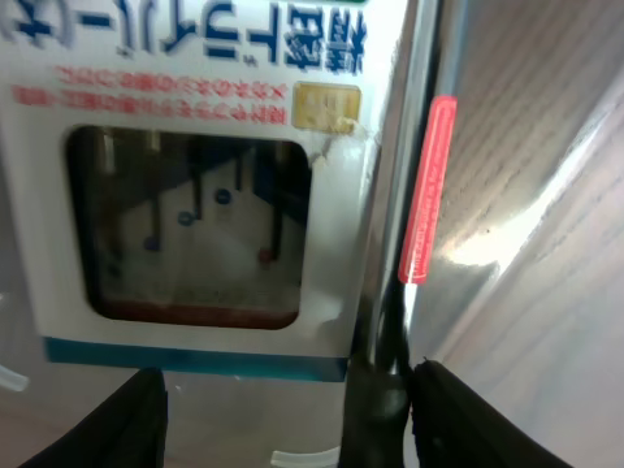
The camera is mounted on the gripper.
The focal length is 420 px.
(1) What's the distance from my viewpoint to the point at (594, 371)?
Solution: Roughly 14.1 centimeters.
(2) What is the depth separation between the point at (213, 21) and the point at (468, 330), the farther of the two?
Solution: Roughly 6.2 centimeters.
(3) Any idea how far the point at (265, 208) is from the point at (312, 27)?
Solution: Roughly 3.6 centimeters.
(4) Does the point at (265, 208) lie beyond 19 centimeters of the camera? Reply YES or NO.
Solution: NO.
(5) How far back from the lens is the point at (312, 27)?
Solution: Roughly 7.4 centimeters.
